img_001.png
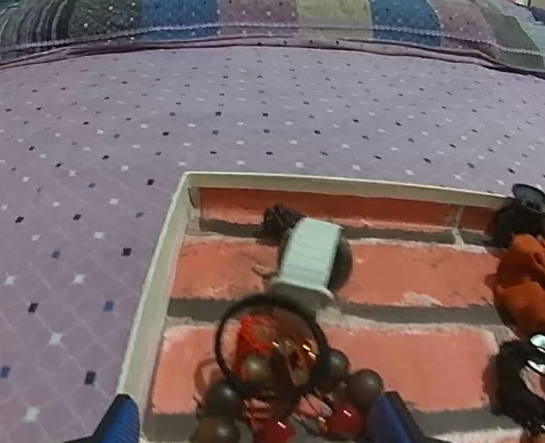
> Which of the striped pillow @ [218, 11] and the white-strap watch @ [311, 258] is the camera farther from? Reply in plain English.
The striped pillow, it's more distant.
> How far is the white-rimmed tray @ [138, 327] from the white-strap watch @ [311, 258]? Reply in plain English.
~85 mm
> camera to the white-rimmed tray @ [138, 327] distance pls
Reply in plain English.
Around 190 mm.
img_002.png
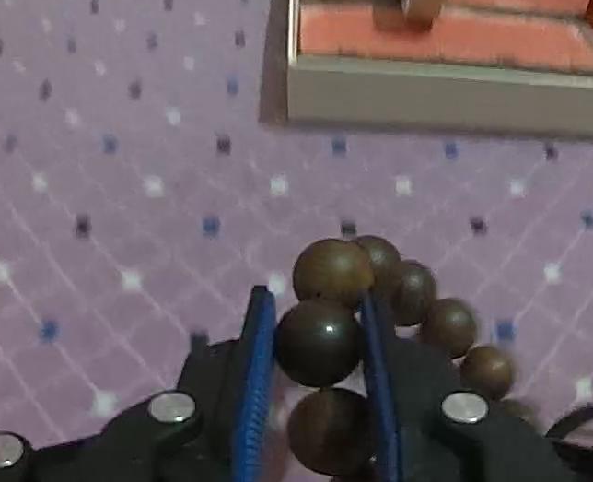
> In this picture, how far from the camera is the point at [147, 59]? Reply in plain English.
306 mm, roughly.
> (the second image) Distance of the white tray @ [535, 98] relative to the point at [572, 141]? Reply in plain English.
Roughly 36 mm in a straight line.
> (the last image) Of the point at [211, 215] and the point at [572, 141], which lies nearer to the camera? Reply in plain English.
It's the point at [211, 215].
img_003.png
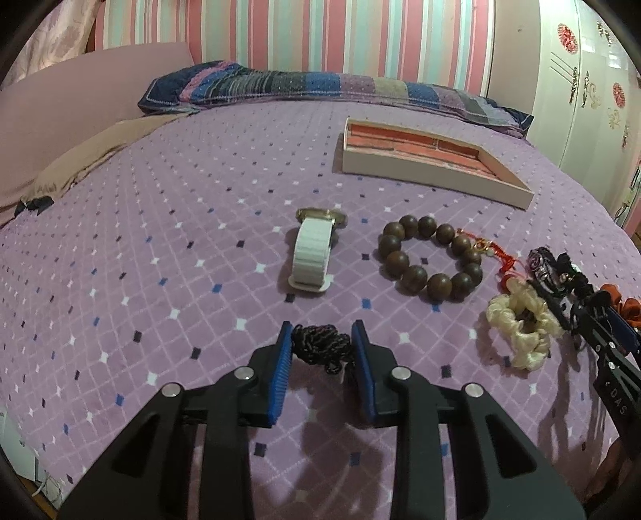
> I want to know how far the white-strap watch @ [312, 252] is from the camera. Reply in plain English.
Its depth is about 153 mm.
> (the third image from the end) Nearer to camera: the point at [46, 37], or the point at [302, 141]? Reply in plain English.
Going with the point at [302, 141].
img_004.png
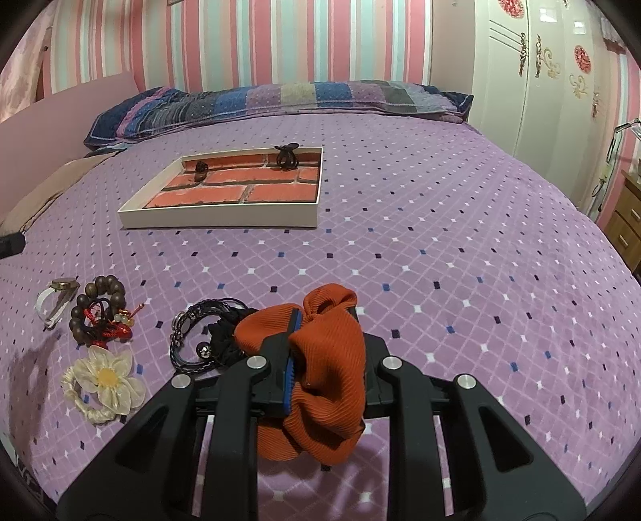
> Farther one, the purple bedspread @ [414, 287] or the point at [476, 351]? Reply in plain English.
That's the purple bedspread @ [414, 287].
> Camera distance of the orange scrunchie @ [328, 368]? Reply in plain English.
Maybe 71 mm.
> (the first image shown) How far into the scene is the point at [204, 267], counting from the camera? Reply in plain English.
It's 278 mm away.
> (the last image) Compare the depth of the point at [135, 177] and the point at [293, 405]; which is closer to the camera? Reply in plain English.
Going with the point at [293, 405].
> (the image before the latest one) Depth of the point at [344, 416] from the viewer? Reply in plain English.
116 mm or so.
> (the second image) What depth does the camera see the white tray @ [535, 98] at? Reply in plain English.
Its depth is about 250 mm.
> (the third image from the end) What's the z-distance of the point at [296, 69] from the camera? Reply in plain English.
Looks like 244 mm.
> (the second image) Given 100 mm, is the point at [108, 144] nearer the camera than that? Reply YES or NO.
NO
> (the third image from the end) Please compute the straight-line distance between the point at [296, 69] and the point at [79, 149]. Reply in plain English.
About 109 mm, straight-line.
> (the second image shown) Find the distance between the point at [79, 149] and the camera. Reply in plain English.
Looks like 251 mm.
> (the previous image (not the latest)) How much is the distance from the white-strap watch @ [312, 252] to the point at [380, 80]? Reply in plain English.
Around 1214 mm, point to point.
